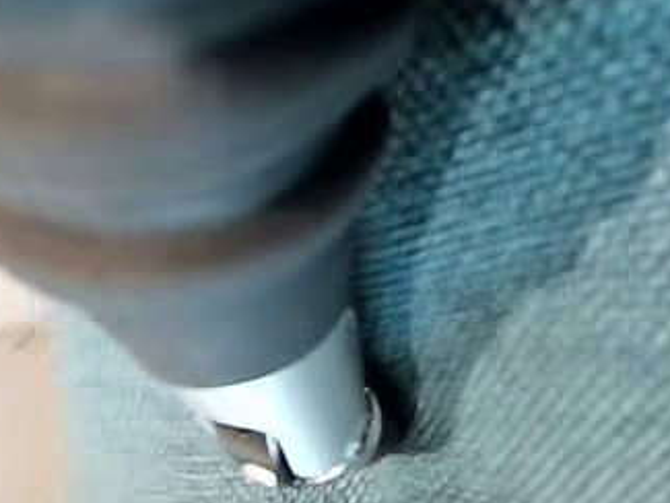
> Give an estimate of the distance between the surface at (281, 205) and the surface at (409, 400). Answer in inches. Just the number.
2
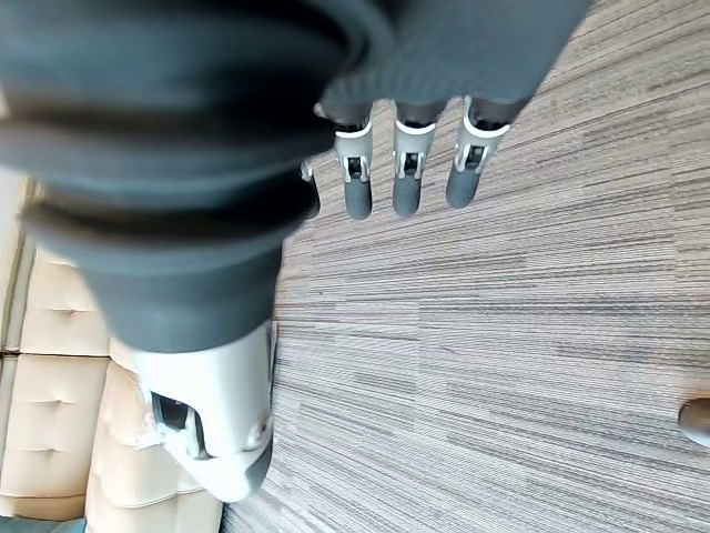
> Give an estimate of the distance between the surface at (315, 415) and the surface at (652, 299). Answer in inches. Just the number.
31
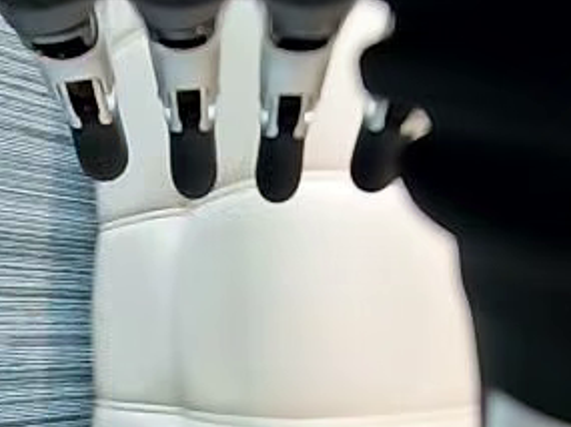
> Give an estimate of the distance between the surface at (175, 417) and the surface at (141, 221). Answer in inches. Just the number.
8
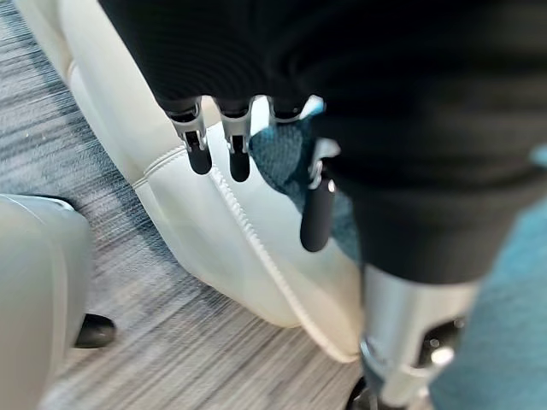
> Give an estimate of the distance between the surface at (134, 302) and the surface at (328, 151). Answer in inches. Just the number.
23
